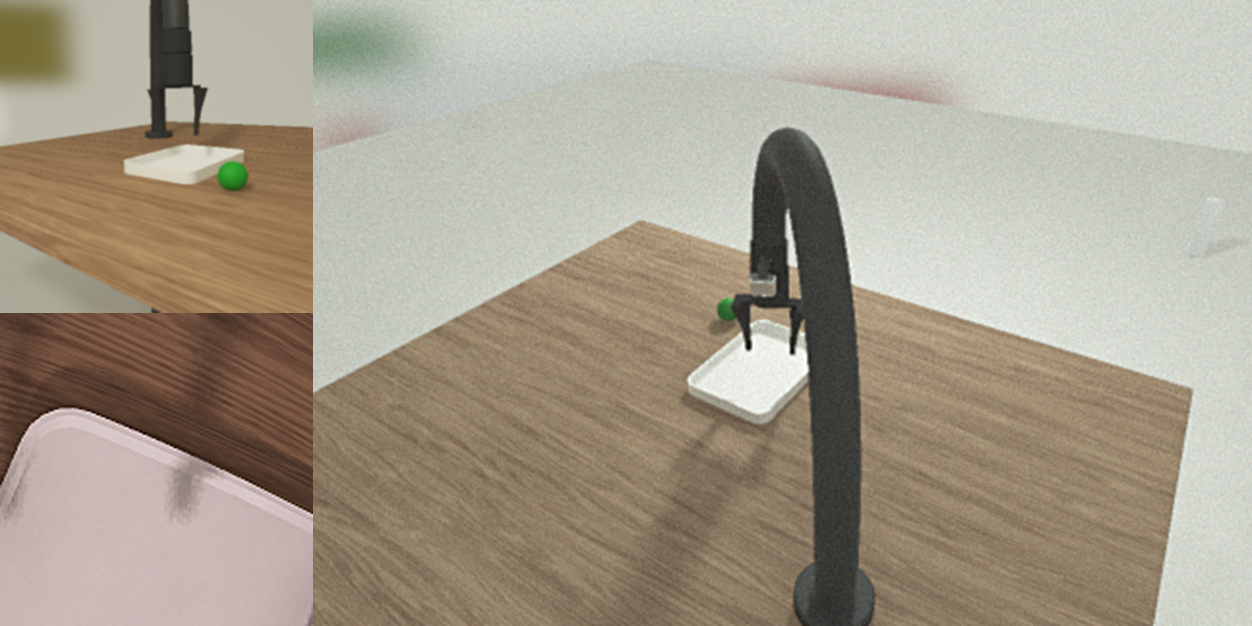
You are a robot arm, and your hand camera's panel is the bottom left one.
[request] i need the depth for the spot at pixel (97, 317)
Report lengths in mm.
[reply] Approximately 208 millimetres.
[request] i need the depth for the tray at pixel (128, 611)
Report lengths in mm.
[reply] Approximately 184 millimetres.
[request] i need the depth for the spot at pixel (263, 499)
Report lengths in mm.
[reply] Approximately 188 millimetres.
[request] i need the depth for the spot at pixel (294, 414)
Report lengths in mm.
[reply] Approximately 218 millimetres.
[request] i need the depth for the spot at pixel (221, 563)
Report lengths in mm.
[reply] Approximately 195 millimetres.
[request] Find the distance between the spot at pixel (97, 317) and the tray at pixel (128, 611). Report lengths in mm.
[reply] roughly 132 millimetres
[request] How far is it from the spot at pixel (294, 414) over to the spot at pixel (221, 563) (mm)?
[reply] Approximately 81 millimetres.
